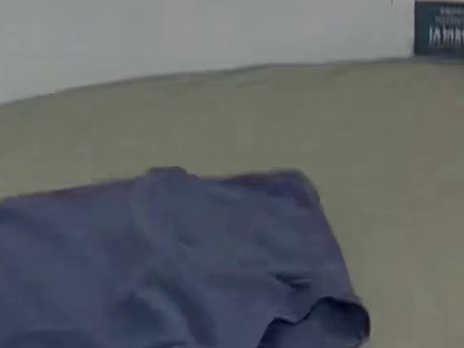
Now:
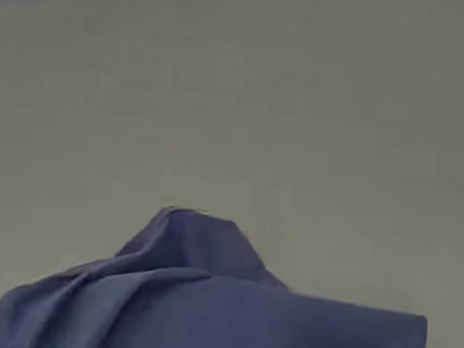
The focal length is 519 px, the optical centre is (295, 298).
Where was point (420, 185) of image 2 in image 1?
[329, 206]
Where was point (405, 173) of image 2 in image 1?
[320, 201]
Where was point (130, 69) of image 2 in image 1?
[139, 154]
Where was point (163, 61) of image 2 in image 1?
[162, 148]
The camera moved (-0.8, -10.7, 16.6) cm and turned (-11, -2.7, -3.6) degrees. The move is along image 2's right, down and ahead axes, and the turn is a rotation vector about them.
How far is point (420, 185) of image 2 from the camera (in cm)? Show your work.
Match in image 1: (329, 206)
Lens distortion: small
Corrected for the turn = (329, 206) rotated by (11, 2.7, 3.6) degrees = (366, 101)
Disparity in y = 101 − 185 = -84 px
Pixels from centre = 101 − 298 = -197 px
Depth = (focal length × move down − pixels from centre × move ahead) / disparity = (519 × (-10.7) − (-197) × 16.6) / (-84) = (-5553.3 − (-3270.2)) / (-84) = -2283.1 / (-84) = 27.2 cm
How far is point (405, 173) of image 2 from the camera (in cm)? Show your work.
Match in image 1: (320, 201)
Lens distortion: too large to triangulate
Depth by eye ≈ 28.3 cm
